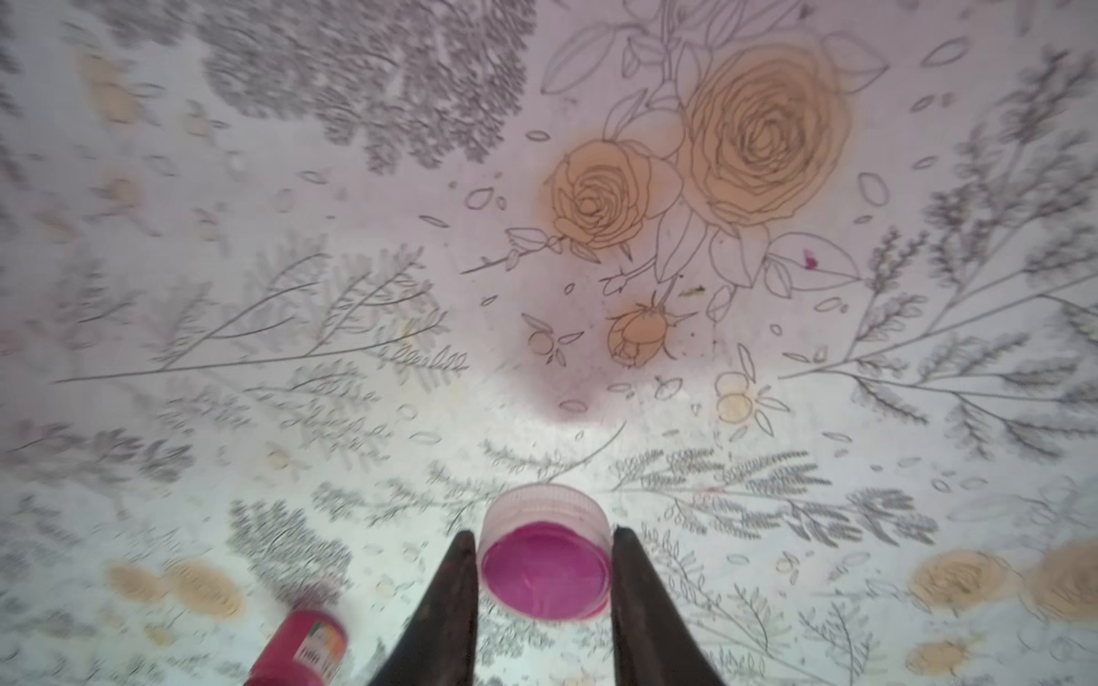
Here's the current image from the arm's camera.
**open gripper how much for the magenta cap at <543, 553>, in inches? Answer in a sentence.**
Side to side, the width of the magenta cap at <543, 553> is about 1.1 in.

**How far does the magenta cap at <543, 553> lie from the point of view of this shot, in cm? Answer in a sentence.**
The magenta cap at <543, 553> is at a depth of 8.4 cm.

